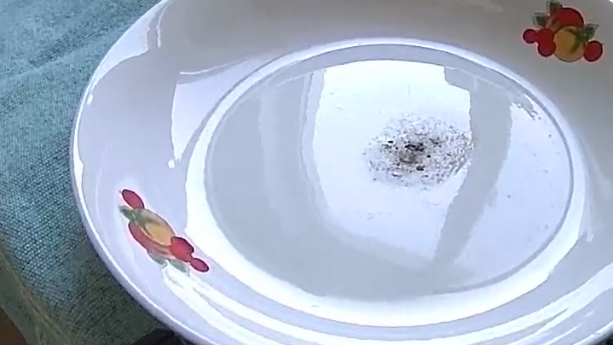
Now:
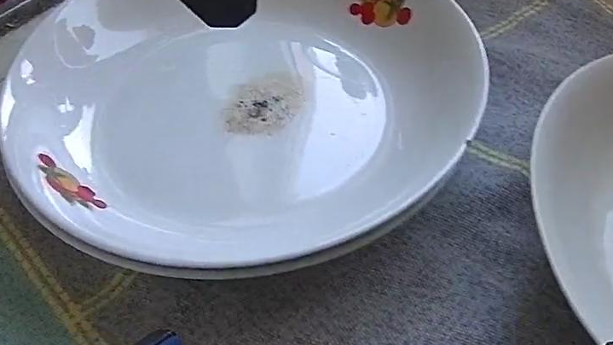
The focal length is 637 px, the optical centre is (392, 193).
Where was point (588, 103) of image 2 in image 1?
out of view
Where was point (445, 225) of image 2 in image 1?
out of view
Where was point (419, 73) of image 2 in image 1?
out of view
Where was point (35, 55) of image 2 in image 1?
out of view
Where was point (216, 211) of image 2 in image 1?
out of view
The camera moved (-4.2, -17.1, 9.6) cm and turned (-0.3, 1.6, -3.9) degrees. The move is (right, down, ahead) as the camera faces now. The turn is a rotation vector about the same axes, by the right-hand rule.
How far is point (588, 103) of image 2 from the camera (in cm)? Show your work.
Match in image 1: out of view, so can't triangulate
Depth by eye: about 23.6 cm
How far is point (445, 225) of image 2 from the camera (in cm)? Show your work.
Match in image 1: out of view, so can't triangulate
Depth by eye: about 22.3 cm
